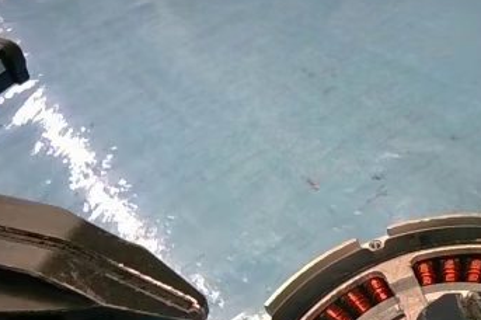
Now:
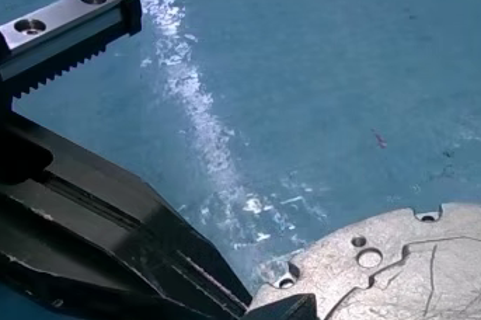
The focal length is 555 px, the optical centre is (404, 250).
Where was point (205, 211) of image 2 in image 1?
hidden
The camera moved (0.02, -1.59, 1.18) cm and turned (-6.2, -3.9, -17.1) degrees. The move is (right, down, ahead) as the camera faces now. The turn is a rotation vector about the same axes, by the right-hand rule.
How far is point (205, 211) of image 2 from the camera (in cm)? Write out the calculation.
Same point in image 1: hidden, so can't triangulate
Depth by eye: about 17.8 cm
